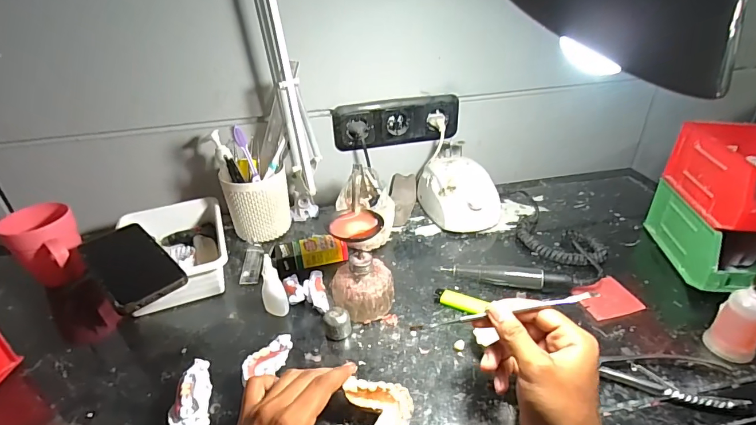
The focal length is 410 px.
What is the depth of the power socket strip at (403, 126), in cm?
70.7
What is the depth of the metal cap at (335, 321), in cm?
48.0
